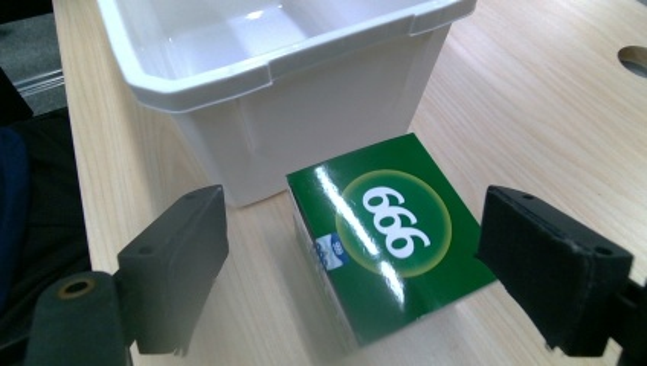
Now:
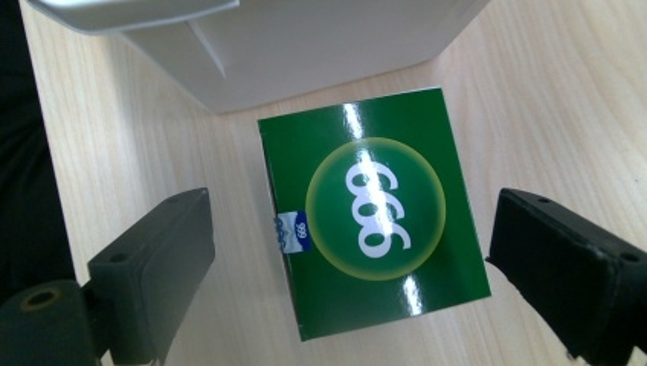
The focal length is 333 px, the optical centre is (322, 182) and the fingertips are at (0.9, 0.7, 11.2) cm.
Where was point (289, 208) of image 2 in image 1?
[323, 232]
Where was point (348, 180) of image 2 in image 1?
[365, 203]
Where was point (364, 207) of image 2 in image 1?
[383, 220]
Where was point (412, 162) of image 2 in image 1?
[412, 183]
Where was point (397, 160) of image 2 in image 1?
[399, 183]
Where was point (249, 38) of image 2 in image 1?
[274, 118]
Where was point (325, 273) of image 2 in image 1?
[366, 278]
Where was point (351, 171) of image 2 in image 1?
[366, 196]
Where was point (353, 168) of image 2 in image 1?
[367, 193]
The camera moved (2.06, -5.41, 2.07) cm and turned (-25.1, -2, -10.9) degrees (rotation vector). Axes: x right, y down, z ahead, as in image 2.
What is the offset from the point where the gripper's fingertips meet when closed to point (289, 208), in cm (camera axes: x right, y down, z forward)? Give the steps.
Match in image 1: (323, 232)
Lens distortion: small
Corrected for the turn = (323, 232) rotated by (25.1, 2, 10.9) degrees = (340, 84)
Parallax in y = 84 - 208 = -124 px
Pixels from centre = 84 - 182 = -98 px
Depth = (focal length · move down - pixels from centre · move ahead) / parallax = (333 · (-5.41) - (-98) · 2.07) / (-124) = (-1801.53 - (-202.86)) / (-124) = -1598.67 / (-124) = 12.9 cm
Right of the camera = (x - centre x) · depth / focal length = (289 - 322) · 12.9 / 333 = -1.3 cm
Down from the camera = (y - centre y) · depth / focal length = (208 - 182) · 12.9 / 333 = 1.0 cm
Offset = (right, down, depth) - fingertips = (-1.3, 1.0, 12.9) - (0.9, 0.7, 11.2) = (-2.2, 0.3, 1.7) cm
Would the fingertips close on that exact spot? maybe
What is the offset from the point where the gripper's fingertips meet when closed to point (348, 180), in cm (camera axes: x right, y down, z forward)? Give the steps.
Match in image 1: (365, 203)
Lens distortion: small
Corrected for the turn = (365, 203) rotated by (25.1, 2, 10.9) degrees = (390, 61)
Parallax in y = 61 - 180 = -119 px
Pixels from centre = 61 - 182 = -121 px
Depth = (focal length · move down - pixels from centre · move ahead) / parallax = (333 · (-5.41) - (-121) · 2.07) / (-119) = (-1801.53 - (-250.47)) / (-119) = -1551.06 / (-119) = 13.0 cm
Right of the camera = (x - centre x) · depth / focal length = (348 - 322) · 13.0 / 333 = 1.0 cm
Down from the camera = (y - centre y) · depth / focal length = (180 - 182) · 13.0 / 333 = -0.1 cm
Offset = (right, down, depth) - fingertips = (1.0, -0.1, 13.0) - (0.9, 0.7, 11.2) = (0.1, -0.8, 1.8) cm
Would the fingertips close on that exact spot? no
